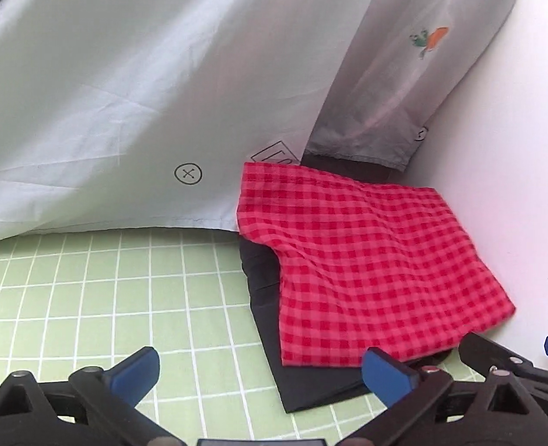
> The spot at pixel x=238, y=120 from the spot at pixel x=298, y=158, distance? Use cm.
7.4 cm.
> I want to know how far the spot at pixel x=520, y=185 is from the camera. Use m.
0.281 m.
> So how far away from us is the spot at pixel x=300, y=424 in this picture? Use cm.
23.9 cm.
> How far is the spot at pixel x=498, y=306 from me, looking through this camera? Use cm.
28.0 cm.
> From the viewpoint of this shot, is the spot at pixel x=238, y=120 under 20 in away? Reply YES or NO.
YES.
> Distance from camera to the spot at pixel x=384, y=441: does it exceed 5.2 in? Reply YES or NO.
NO.
